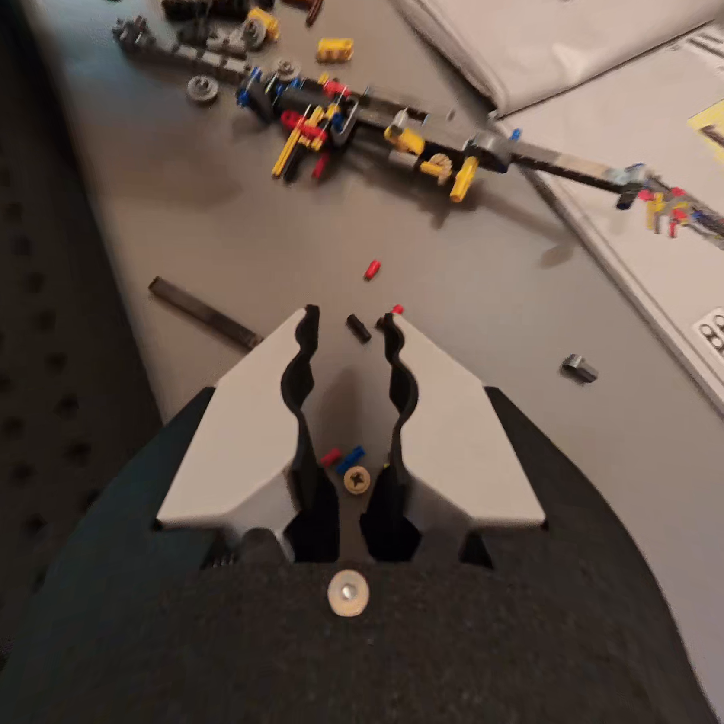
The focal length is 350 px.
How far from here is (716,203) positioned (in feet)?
0.707

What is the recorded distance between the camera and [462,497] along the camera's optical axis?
68 mm

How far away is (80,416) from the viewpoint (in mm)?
150

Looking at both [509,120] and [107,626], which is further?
[509,120]

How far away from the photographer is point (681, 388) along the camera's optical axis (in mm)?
192

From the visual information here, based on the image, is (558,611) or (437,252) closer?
(558,611)

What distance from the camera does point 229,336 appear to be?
18.3 cm

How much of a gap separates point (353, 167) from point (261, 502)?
0.677 feet

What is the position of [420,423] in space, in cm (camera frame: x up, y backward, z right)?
(-1.5, -8.4, 1.4)

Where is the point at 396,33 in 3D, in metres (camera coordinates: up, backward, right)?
(0.228, -0.236, 0.024)

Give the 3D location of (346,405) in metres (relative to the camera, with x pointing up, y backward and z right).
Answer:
(-0.022, -0.180, -0.008)

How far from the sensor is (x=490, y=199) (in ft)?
0.696

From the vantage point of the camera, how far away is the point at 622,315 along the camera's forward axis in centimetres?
20.0

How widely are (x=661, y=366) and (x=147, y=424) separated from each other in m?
0.267

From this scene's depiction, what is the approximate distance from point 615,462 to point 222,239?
24.2 centimetres

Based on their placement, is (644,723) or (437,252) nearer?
(644,723)

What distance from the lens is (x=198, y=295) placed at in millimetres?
188

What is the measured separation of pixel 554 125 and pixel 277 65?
0.597 feet

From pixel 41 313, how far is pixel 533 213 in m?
0.268

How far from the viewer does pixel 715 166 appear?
221 millimetres

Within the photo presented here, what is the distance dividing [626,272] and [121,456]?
277mm
